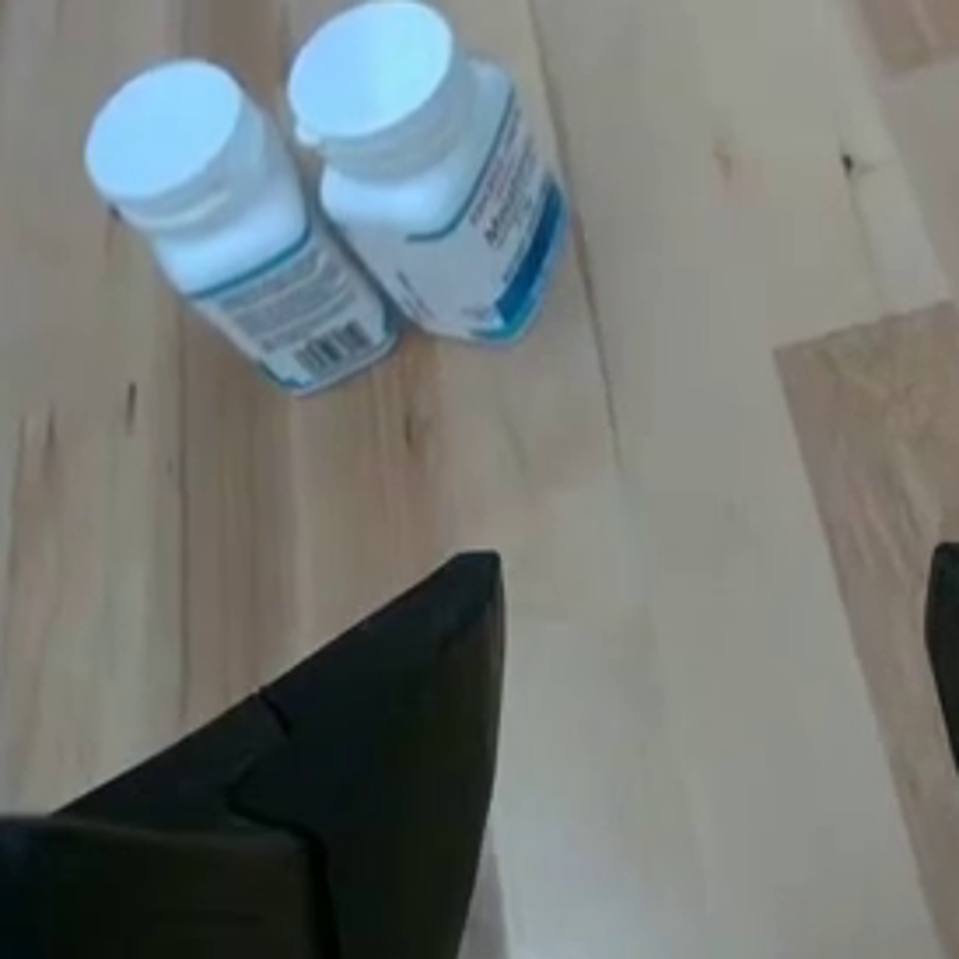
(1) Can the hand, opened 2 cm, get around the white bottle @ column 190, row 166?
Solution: No
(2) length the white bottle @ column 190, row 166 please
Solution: Roughly 9.0 cm.
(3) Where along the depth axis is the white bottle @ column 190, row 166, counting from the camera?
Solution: Estimated at 24.7 cm.
